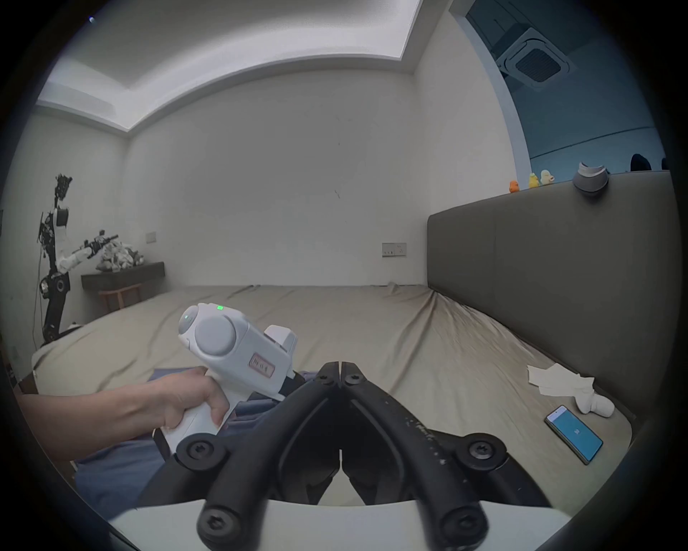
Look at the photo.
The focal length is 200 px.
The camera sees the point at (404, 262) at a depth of 1.40 m.
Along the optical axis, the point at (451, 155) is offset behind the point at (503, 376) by 0.61 m.
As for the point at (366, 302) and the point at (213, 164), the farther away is the point at (213, 164).
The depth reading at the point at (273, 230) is 1.35 m.
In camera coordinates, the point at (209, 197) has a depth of 1.30 m.
